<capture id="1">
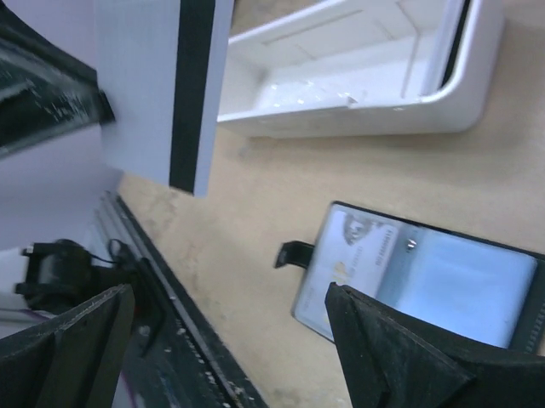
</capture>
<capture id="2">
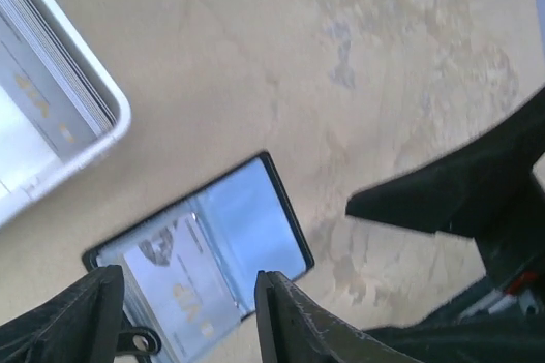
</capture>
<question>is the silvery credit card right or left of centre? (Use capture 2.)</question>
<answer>left</answer>
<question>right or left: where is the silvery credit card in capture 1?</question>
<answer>right</answer>
